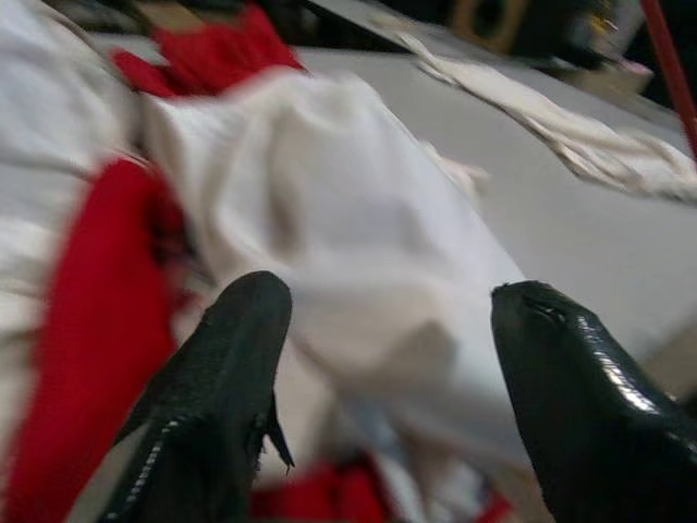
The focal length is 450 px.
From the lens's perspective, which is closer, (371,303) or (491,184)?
(371,303)

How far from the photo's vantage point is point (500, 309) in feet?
0.317

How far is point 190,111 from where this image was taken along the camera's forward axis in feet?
0.643

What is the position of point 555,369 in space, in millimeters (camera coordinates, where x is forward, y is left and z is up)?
(73, -34, -17)

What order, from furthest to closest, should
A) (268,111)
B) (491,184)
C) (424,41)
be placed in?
(424,41), (491,184), (268,111)

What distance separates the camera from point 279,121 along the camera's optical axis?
0.581 feet

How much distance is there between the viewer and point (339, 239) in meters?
0.147

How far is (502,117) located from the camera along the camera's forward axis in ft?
2.117

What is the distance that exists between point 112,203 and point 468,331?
14.2 cm

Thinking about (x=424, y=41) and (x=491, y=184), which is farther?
(x=424, y=41)

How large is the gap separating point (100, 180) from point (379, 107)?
116 millimetres

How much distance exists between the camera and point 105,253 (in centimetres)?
15.8

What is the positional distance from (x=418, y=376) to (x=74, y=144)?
187 millimetres

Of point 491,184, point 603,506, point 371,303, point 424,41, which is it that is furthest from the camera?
point 424,41

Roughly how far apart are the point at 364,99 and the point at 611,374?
141 mm

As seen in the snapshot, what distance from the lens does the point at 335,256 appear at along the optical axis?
14.4 centimetres

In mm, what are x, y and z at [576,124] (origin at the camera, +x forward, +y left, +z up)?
(647, -330, 205)

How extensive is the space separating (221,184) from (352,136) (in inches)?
2.14

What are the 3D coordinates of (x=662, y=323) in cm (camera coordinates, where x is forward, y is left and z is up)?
(34.3, -24.2, -4.6)

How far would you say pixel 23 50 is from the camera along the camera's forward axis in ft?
0.616

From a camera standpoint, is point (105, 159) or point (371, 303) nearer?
point (371, 303)

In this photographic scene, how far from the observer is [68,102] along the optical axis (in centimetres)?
20.5

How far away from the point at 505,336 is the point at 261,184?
0.354ft
